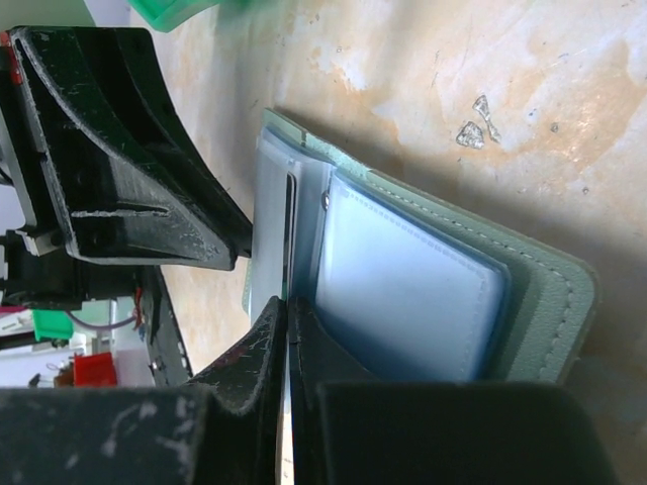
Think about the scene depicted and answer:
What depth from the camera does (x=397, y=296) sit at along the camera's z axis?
0.340 ft

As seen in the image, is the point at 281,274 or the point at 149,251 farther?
the point at 149,251

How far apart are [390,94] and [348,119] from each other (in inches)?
0.88

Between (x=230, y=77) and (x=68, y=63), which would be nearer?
(x=68, y=63)

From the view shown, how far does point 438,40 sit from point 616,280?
70 millimetres

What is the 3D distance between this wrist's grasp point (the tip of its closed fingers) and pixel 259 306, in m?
0.035

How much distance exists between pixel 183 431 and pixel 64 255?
50.7 centimetres

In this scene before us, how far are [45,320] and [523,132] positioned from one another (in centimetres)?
120.8

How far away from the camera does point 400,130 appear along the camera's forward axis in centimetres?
12.4

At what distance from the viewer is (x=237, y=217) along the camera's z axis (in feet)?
0.619

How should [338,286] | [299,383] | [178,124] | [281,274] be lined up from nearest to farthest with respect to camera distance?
1. [299,383]
2. [338,286]
3. [281,274]
4. [178,124]

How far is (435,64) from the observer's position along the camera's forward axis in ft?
0.367

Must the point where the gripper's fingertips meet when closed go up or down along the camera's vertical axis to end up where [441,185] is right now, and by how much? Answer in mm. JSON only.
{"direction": "up", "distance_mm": 36}

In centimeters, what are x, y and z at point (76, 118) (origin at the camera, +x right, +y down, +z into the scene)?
(-10.0, -5.0, 17.1)

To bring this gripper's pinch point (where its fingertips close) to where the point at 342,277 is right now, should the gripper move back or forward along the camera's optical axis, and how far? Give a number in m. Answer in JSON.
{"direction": "back", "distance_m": 0.025}

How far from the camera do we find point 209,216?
0.182 metres

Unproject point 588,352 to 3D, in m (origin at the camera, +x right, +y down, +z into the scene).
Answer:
(0.049, 0.020, 0.082)

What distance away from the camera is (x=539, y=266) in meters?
0.080

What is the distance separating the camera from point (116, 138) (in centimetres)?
17.8

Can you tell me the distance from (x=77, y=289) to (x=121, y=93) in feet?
1.128

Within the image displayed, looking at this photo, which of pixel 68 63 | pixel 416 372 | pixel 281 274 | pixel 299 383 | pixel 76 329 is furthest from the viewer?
pixel 76 329

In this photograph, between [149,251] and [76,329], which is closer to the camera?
[149,251]

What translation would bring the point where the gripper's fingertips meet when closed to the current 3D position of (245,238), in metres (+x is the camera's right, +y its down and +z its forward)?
(-0.023, -0.023, 0.039)

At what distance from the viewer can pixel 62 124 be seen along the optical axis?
0.182m

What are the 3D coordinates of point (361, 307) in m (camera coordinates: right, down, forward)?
(0.010, 0.017, 0.116)

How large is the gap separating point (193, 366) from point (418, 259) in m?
0.296

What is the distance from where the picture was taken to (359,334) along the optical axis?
0.117m
